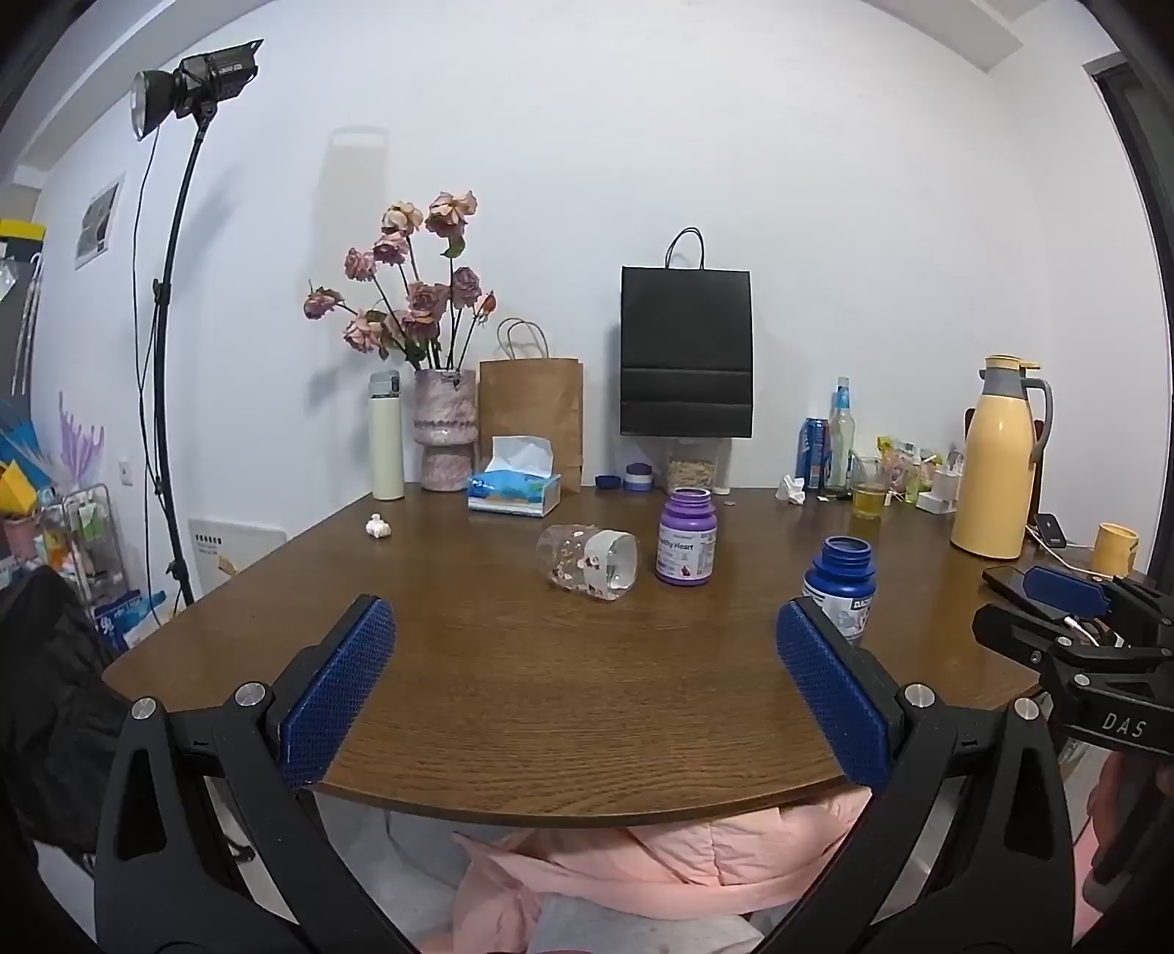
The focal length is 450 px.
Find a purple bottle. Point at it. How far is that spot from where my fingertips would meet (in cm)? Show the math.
Where the fingertips would meet: pixel (581, 585), depth: about 13.1 cm
Purple bottle: pixel (687, 540), depth: about 46.2 cm
Forward = object depth - fingertip depth = 46.2 - 13.1 = 33.1 cm
Right of the fingertips: about 11.0 cm
Down from the fingertips: about 4.2 cm
Total distance = sqrt(forward^2 + right^2 + down^2) = sqrt(33.1^2 + 11.0^2 + 4.2^2) = 35.1 cm
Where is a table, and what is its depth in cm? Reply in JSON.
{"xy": [514, 698], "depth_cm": 28.1}
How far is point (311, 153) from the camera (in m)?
0.813
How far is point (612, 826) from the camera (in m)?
0.185
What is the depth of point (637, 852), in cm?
21.2
